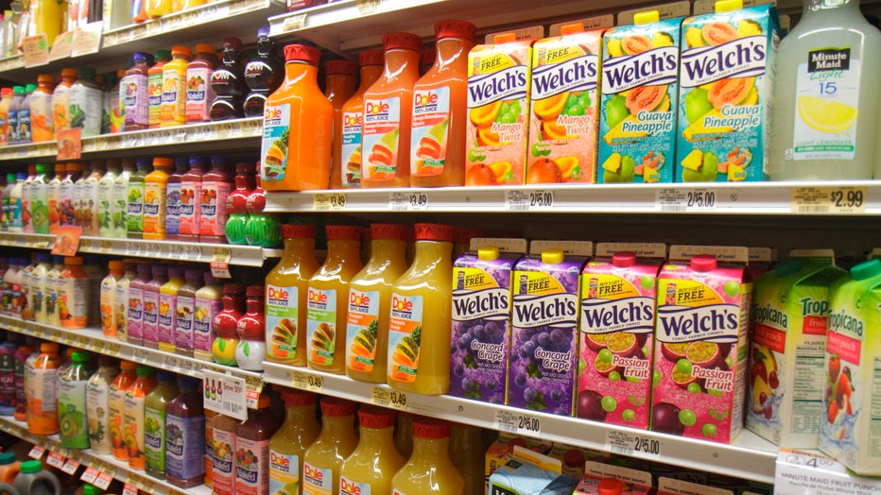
longest side of the price tag seen at column 829, row 199 (centimeters): 8.9
the grocery store shelf seen at column 550, row 427-the price tag seen at column 829, row 199 closer to camera: price tag
est. length of the welch's juice carton seen at column 700, row 342 (centimeters): 25.1
the welch's juice carton seen at column 700, row 342 camera range (centimeters): 94.5
